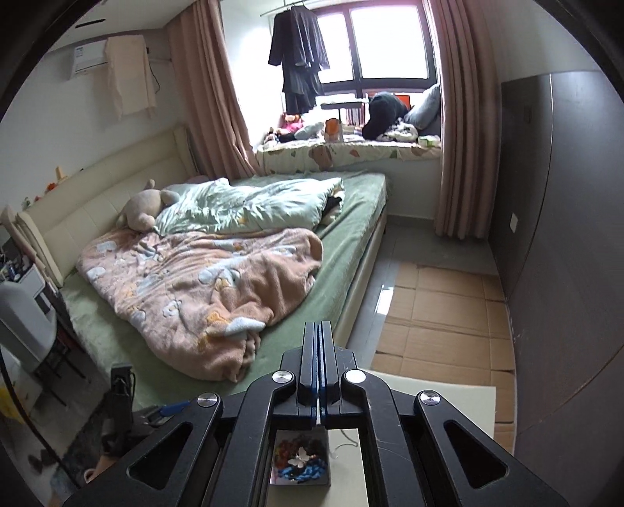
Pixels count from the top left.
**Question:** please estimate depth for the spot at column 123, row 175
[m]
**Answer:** 1.48 metres.

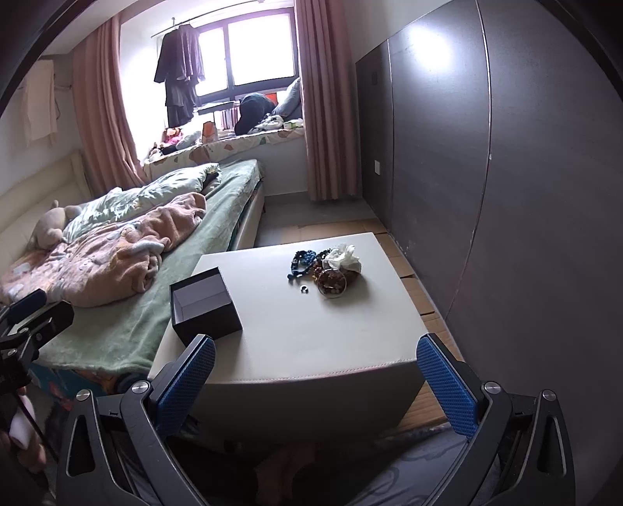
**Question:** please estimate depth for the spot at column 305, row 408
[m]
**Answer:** 0.34 metres.

